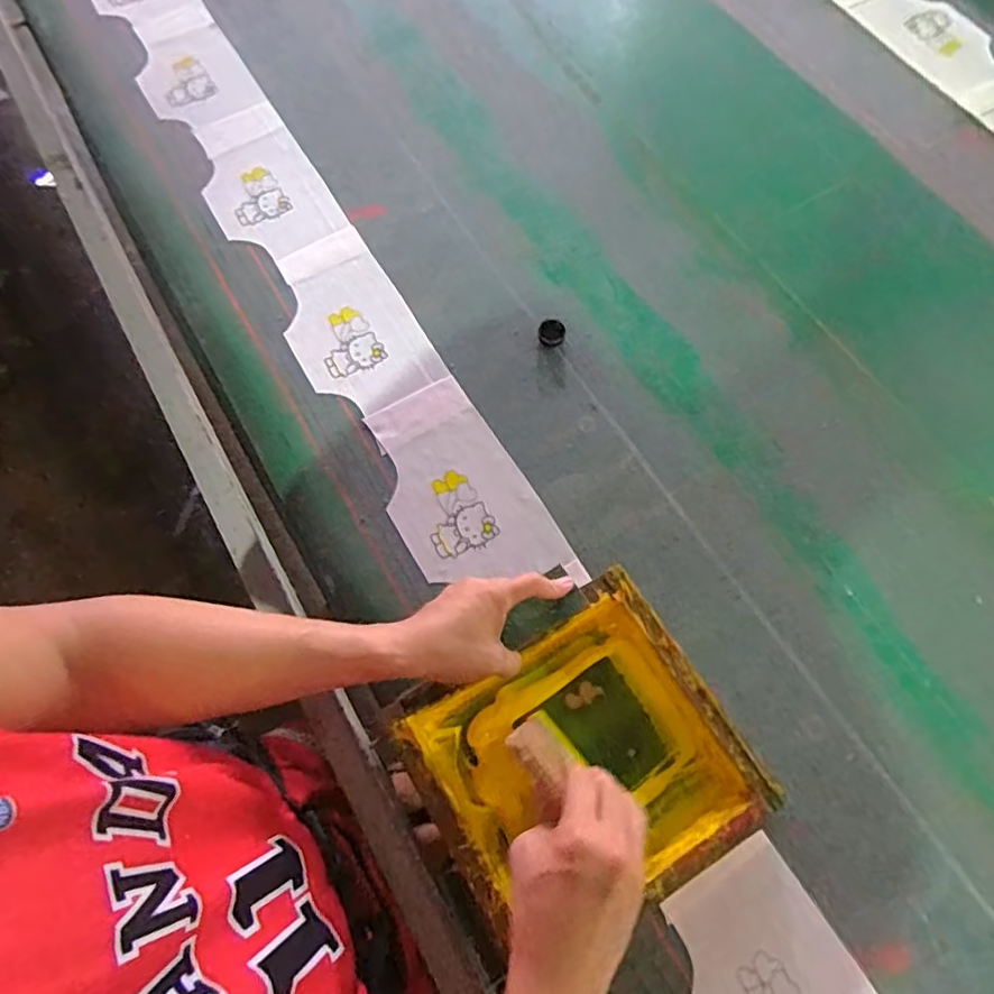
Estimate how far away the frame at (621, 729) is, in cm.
54.1
